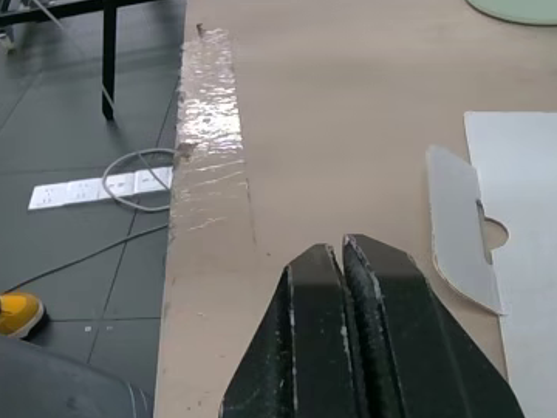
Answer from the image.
Query: What's the depth of the point at (x=345, y=118) in this frame, in inches? Round it. Number only.
Result: 10
Query: In terms of distance from the camera, does the point at (x=528, y=226) exceed the point at (x=543, y=316)?
Result: Yes.
Query: What is the direct line distance between the point at (x=543, y=316) and the point at (x=324, y=138), in inches? Round it. Number only.
Result: 4
Query: What is the direct line distance between the point at (x=180, y=271) and the point at (x=528, y=226), in inches? Round it. Number only.
Result: 4
